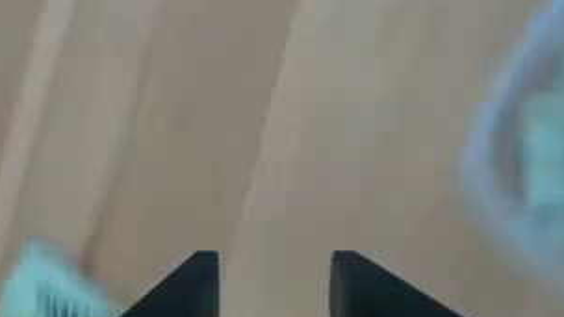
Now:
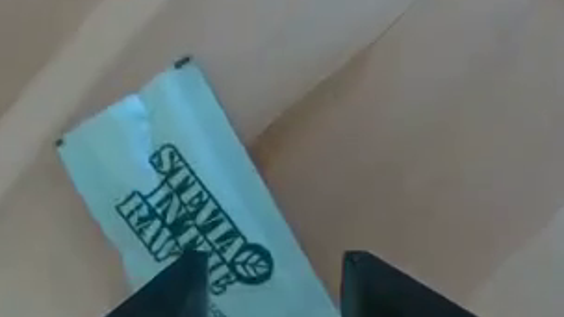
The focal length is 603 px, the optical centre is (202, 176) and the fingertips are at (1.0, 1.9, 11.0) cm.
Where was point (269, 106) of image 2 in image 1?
[83, 231]
